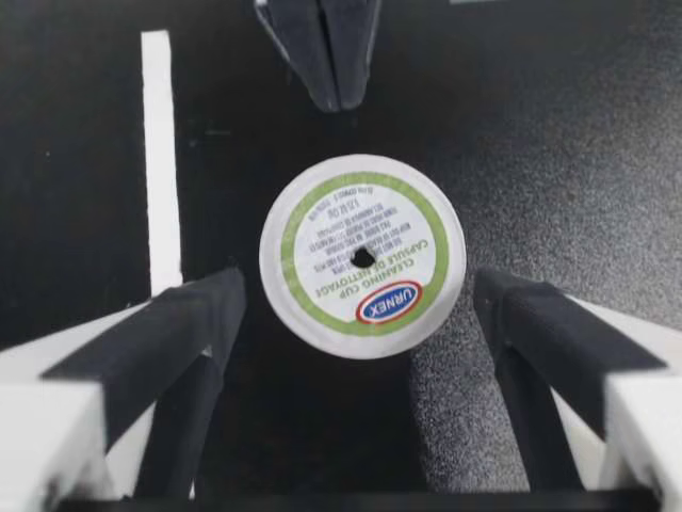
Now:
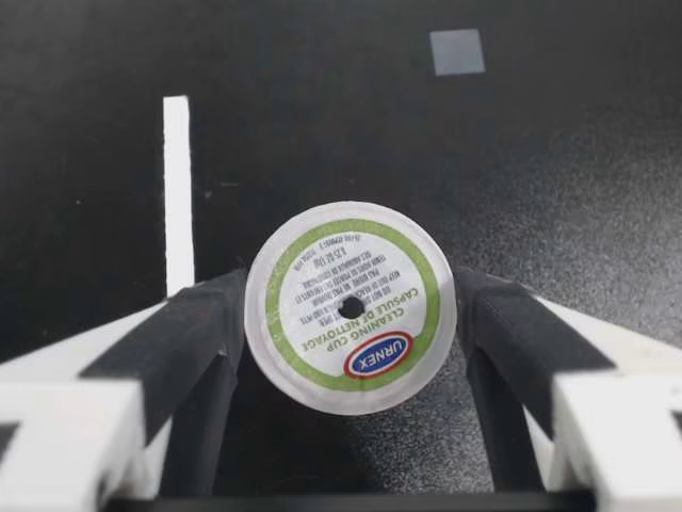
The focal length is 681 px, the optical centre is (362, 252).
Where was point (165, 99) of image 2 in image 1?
[143, 35]
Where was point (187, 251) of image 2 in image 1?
[171, 208]
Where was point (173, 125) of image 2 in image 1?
[152, 65]
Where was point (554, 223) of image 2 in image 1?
[585, 171]
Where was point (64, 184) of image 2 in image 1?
[30, 133]
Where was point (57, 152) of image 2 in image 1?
[21, 97]
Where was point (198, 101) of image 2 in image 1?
[180, 37]
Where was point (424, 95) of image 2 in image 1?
[437, 27]
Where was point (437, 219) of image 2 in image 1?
[453, 168]
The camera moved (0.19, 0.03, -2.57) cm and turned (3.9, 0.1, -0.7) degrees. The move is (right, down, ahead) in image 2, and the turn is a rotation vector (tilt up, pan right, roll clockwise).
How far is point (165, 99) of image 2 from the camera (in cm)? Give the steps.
Match in image 1: (143, 35)
Lens distortion: small
Without the rotation = (143, 35) rotated by (-3.9, -0.1, 0.7) degrees = (148, 82)
Disparity in x = 148 − 165 = -17 px
Pixels from centre = 148 − 362 = -214 px
Depth = (focal length × move right − pixels from centre × move ahead) ÷ disparity = (681 × 0.19 − (-214) × (-2.57)) ÷ (-17) = (129.39 − 549.98) ÷ (-17) = -420.59 ÷ (-17) = 24.7 cm
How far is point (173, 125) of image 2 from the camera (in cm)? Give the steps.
Match in image 1: (152, 65)
Lens distortion: small
Without the rotation = (152, 65) rotated by (-3.9, -0.1, 0.7) degrees = (156, 111)
Disparity in x = 156 − 173 = -17 px
Pixels from centre = 156 − 362 = -206 px
Depth = (focal length × move right − pixels from centre × move ahead) ÷ disparity = (681 × 0.19 − (-206) × (-2.57)) ÷ (-17) = (129.39 − 529.42) ÷ (-17) = -400.03 ÷ (-17) = 23.5 cm
